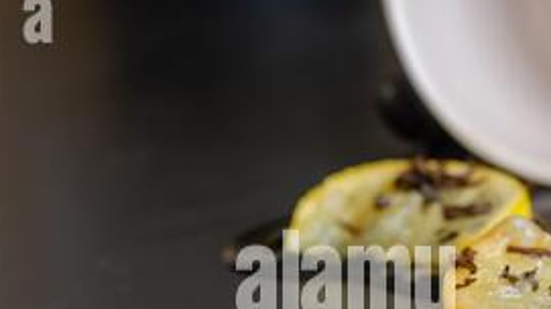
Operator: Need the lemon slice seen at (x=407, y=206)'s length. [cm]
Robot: about 4.8 centimeters
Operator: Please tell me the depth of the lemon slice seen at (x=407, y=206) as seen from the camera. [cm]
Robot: about 48.8 centimeters
